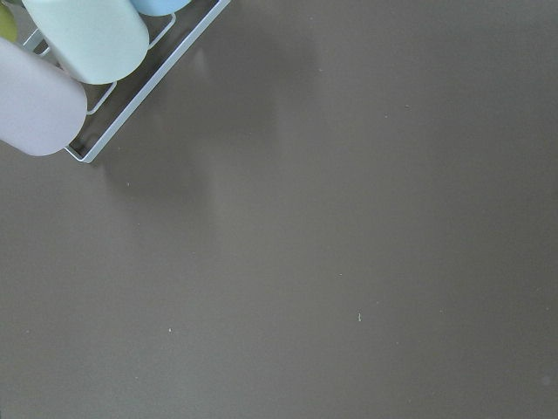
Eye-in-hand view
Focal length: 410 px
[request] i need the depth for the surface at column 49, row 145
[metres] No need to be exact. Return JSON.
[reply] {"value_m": 0.31}
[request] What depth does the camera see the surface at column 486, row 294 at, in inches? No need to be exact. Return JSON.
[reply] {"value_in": 15}
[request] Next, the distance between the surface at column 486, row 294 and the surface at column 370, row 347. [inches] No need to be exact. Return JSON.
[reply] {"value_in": 5}
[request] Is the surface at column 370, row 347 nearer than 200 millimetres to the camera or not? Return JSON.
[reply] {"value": false}
